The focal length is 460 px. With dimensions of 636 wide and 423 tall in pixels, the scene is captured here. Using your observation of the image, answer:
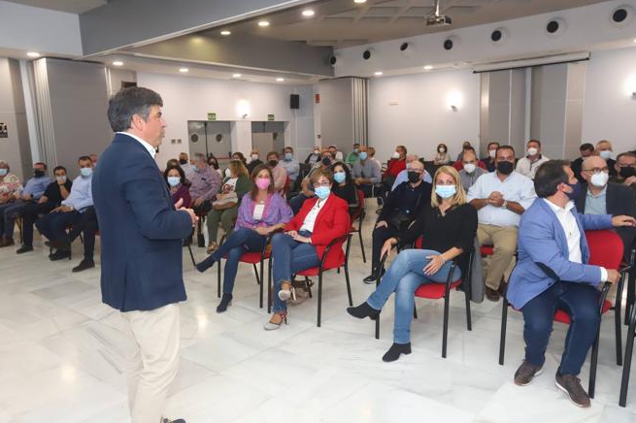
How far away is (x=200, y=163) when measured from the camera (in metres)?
7.06

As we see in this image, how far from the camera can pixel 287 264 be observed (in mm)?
3718

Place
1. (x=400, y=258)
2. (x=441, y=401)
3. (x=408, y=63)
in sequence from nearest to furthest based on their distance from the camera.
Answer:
(x=441, y=401), (x=400, y=258), (x=408, y=63)

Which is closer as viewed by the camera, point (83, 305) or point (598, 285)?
point (598, 285)

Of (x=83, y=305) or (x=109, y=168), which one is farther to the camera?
(x=83, y=305)

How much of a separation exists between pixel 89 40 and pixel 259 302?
6.15 m

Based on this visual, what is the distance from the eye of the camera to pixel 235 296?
4.57m

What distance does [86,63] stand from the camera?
28.0ft

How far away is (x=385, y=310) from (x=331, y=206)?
1.04 m

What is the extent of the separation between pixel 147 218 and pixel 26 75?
8.62 meters

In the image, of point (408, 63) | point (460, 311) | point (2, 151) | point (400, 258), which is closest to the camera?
point (400, 258)

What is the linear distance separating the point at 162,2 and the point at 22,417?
543cm

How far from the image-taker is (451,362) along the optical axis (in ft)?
10.2

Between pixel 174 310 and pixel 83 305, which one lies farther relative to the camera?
pixel 83 305

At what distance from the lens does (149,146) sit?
6.48 feet

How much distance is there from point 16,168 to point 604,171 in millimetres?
9289

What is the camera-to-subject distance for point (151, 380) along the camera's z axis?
199 centimetres

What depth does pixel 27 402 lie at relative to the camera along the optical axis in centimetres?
279

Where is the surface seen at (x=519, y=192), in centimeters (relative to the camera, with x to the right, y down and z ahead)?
(193, -18, 438)

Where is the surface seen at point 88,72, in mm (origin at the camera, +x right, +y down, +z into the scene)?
(-4284, -2604, 8562)

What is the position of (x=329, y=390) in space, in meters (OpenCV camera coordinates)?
(0.07, 1.10, 2.83)

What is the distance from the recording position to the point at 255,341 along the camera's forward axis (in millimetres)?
3527

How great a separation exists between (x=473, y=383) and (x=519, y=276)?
2.38 ft
